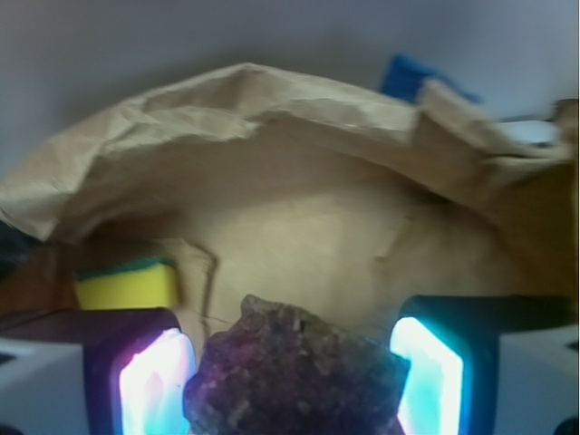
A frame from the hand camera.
When the spot at (117, 133) and the spot at (66, 234) are compared by camera distance, the farther is the spot at (66, 234).
From where the picture was taken, the spot at (476, 254) is about 15.1 cm away.
Going straight from the spot at (220, 222) to the spot at (476, 254) covers 14.4 cm.
In this image, the depth of the spot at (220, 222) is roughly 18.6 cm.
Comparing the spot at (343, 248) with the spot at (359, 104), the nearer to the camera is the spot at (359, 104).
The spot at (194, 140) is at a depth of 10.2 cm.
